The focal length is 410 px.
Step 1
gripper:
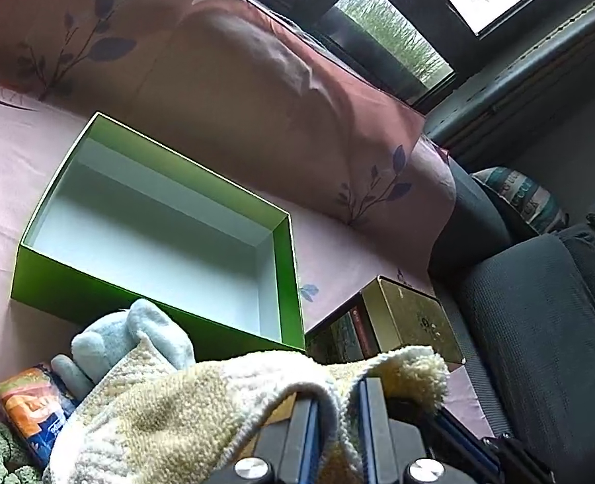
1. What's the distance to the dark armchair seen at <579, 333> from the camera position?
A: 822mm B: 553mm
A
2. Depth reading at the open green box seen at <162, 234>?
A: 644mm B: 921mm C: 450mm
C
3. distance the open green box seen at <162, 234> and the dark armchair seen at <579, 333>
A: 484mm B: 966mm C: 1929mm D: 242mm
B
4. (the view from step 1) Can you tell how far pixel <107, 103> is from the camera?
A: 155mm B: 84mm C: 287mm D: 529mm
D
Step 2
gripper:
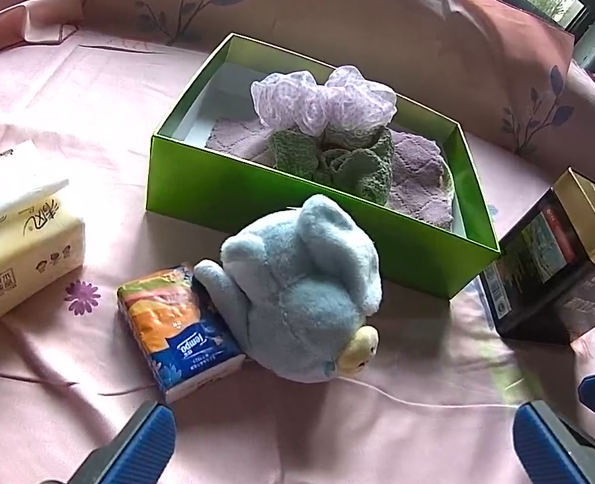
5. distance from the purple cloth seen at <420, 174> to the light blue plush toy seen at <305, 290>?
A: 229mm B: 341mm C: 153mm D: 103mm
A
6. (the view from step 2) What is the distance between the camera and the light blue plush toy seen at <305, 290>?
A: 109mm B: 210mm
B
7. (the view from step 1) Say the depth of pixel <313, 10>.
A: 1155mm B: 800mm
A
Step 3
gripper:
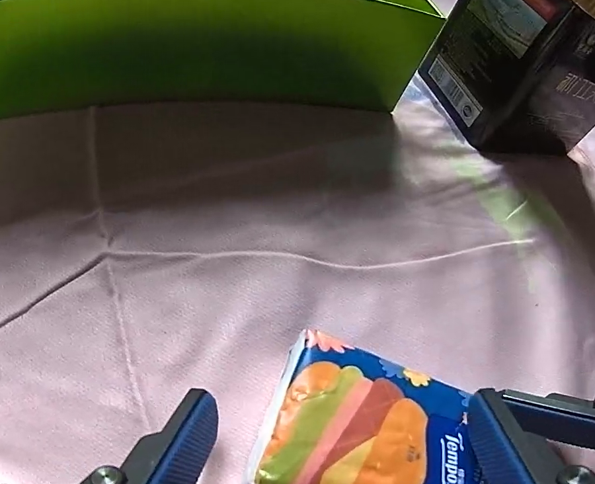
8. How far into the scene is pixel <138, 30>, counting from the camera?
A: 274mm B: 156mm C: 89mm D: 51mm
B
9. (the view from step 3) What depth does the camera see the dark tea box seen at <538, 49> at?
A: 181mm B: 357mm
A
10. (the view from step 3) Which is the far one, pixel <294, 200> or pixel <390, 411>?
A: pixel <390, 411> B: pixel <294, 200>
B
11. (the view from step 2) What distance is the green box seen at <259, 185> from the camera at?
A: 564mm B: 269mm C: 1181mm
B
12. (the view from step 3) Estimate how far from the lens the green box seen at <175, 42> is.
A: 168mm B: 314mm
A
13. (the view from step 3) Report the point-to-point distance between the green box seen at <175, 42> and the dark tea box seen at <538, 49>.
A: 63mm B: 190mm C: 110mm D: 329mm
B
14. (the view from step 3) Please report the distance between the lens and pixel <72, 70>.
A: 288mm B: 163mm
B
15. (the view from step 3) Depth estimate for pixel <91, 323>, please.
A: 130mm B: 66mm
A
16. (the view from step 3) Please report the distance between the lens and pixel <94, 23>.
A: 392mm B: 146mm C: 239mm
B
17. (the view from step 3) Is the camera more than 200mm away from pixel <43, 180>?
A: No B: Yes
A
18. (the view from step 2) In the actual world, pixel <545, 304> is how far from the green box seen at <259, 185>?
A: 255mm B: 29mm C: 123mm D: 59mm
A
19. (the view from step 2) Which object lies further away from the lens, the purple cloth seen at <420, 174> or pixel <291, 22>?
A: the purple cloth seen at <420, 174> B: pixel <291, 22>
B
